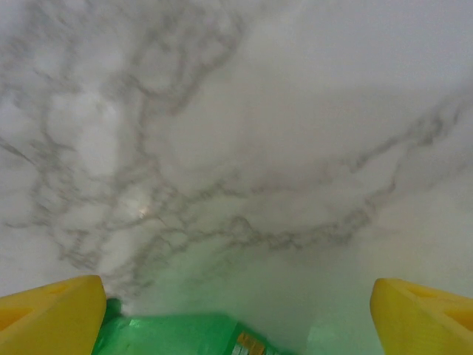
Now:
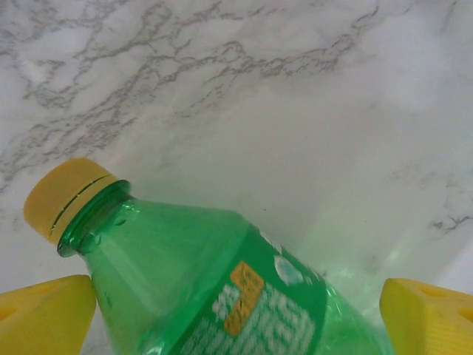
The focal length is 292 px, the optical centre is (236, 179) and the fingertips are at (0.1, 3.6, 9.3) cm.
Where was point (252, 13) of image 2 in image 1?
[256, 192]
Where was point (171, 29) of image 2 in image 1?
[179, 206]
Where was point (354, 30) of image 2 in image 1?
[369, 207]
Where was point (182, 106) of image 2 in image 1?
[195, 273]
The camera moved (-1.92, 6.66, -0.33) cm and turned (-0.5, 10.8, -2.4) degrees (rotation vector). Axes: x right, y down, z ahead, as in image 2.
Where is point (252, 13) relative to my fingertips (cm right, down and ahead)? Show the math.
Match in image 1: (256, 192)
Lens distortion: small
With the camera's turn undone = (256, 192) rotated by (0.5, -10.8, 2.4) degrees = (200, 189)
Disparity in y = 189 - 13 = 176 px
Pixels from centre = 189 - 179 = 10 px
Depth = (focal length · move down - pixels from centre · move ahead) / disparity = (292 · 6.66 - 10 · (-0.33)) / 176 = (1944.72 - (-3.3)) / 176 = 1948.02 / 176 = 11.1 cm
Right of the camera = (x - centre x) · depth / focal length = (252 - 236) · 11.1 / 292 = 0.6 cm
Down from the camera = (y - centre y) · depth / focal length = (13 - 179) · 11.1 / 292 = -6.3 cm
Offset = (right, down, depth) - fingertips = (0.6, -6.3, 11.1) - (0.1, 3.6, 9.3) = (0.5, -9.9, 1.8) cm
Between the fingers? no
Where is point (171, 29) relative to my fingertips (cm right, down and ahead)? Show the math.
Match in image 1: (179, 206)
Lens distortion: small
With the camera's turn undone = (179, 206) rotated by (0.5, -10.8, 2.4) degrees = (118, 201)
Disparity in y = 201 - 29 = 172 px
Pixels from centre = 201 - 179 = 22 px
Depth = (focal length · move down - pixels from centre · move ahead) / disparity = (292 · 6.66 - 22 · (-0.33)) / 172 = (1944.72 - (-7.26)) / 172 = 1951.98 / 172 = 11.3 cm
Right of the camera = (x - centre x) · depth / focal length = (171 - 236) · 11.3 / 292 = -2.5 cm
Down from the camera = (y - centre y) · depth / focal length = (29 - 179) · 11.3 / 292 = -5.8 cm
Offset = (right, down, depth) - fingertips = (-2.5, -5.8, 11.3) - (0.1, 3.6, 9.3) = (-2.6, -9.4, 2.0) cm
Between the fingers? no
